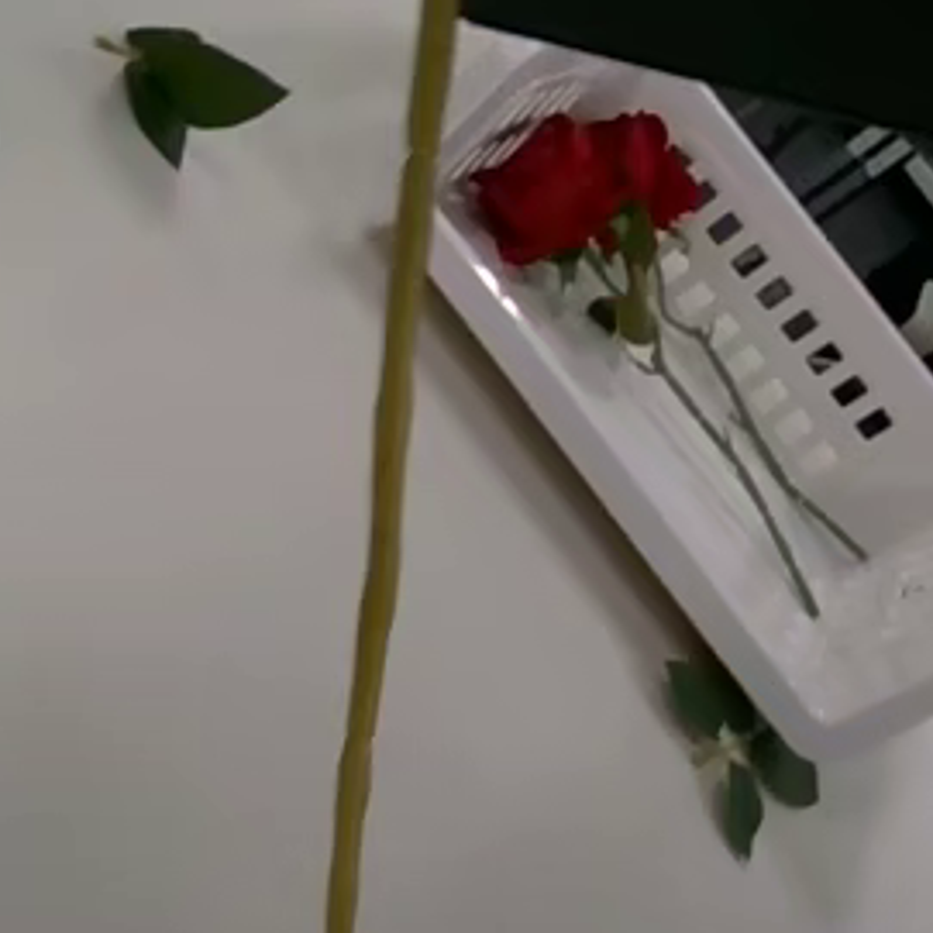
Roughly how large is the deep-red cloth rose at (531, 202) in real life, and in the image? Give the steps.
Actual size ≈ 7.3 cm
Opposite edges: (486, 222), (612, 167)
Size in pixels = √((612 - 486)² + (222 - 167)²) = 137 px
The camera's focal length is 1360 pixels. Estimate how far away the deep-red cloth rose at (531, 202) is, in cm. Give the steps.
Depth = focal length × actual size / size in pixels = 1360 × 7.3 / 137 = 72.5 cm
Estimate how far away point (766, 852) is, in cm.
60.7
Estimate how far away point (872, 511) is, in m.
0.822
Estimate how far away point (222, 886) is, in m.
0.394
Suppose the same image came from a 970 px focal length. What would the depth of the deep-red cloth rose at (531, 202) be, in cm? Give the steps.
Depth = focal length × actual size / size in pixels = 970 × 7.3 / 137 = 51.7 cm
